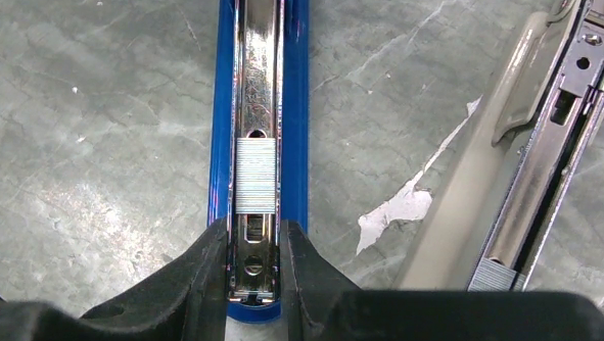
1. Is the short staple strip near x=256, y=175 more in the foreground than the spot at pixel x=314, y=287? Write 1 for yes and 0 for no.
0
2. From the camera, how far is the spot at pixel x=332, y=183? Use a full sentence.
Relative to the camera, the spot at pixel x=332, y=183 sits at a depth of 16.5 cm.
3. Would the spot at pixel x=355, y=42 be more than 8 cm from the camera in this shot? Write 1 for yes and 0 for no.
1
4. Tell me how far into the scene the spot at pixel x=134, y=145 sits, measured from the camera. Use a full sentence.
The camera is separated from the spot at pixel x=134, y=145 by 16.7 cm.
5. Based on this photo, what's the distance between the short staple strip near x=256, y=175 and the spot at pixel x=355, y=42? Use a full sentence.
The 3D distance between the short staple strip near x=256, y=175 and the spot at pixel x=355, y=42 comes to 6.7 cm.
